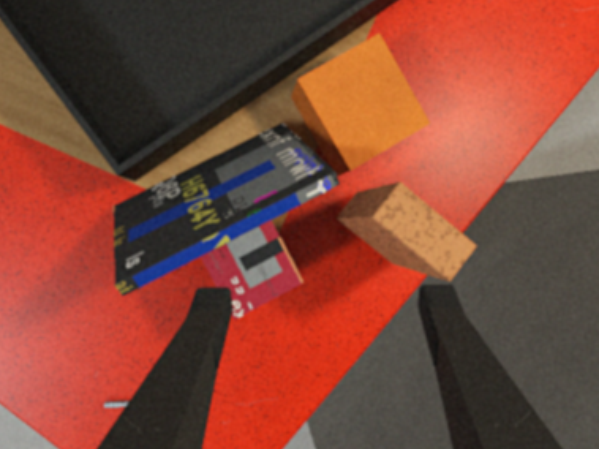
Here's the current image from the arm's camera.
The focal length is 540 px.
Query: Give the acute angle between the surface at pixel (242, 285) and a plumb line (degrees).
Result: 90 degrees
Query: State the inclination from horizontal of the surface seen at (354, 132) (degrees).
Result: 0 degrees
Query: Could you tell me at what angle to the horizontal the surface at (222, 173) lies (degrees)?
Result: 63 degrees
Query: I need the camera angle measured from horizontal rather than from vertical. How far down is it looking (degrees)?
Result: 84 degrees
